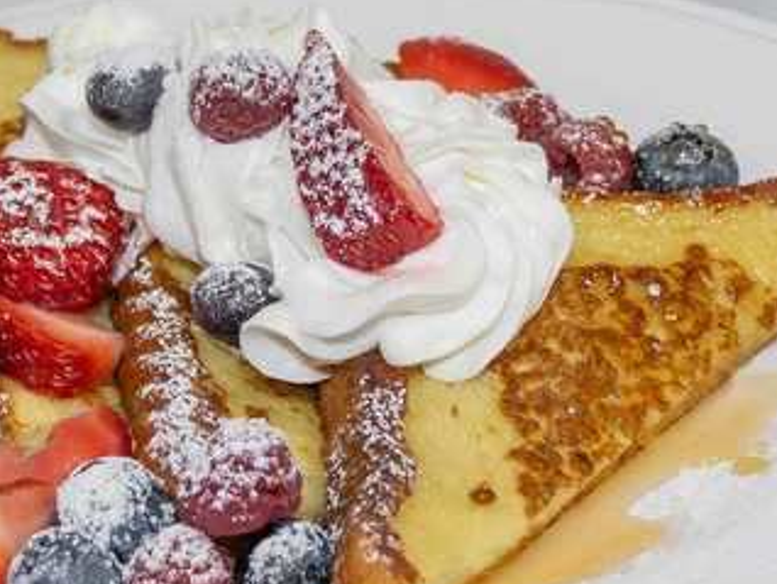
Query: Work out how far the french toast triangle at (565, 389) is from the blueberry at (287, 580). I need it in cm.
Result: 6.8 cm
Query: What's the z-distance of the red strawberry at (353, 169) from the camera in cm?
Result: 54.6 cm
Query: Camera distance of pixel (318, 245) in cm?
Result: 55.8 cm
Query: How far away from the viewer does the blueberry at (287, 580) sit in cm?
Result: 50.7 cm
